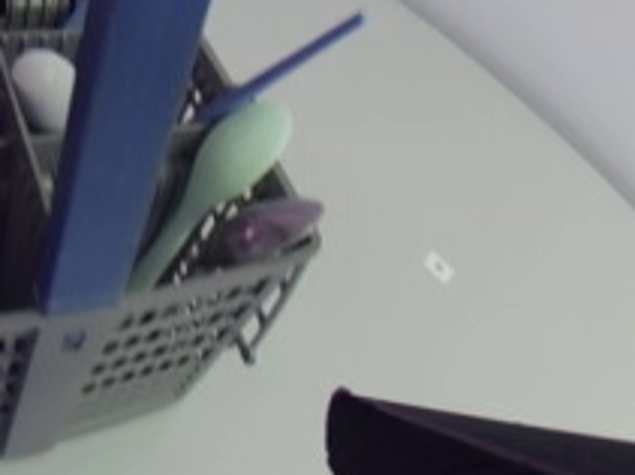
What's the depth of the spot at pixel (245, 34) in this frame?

46.2 cm.

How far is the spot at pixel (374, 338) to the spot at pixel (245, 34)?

23.6 cm.

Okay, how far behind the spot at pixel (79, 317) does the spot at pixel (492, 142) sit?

36.0 cm.

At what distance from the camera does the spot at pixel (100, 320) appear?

17.0 cm.

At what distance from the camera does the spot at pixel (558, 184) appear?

53.5 cm.

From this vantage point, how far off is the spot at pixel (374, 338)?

34.8 cm.

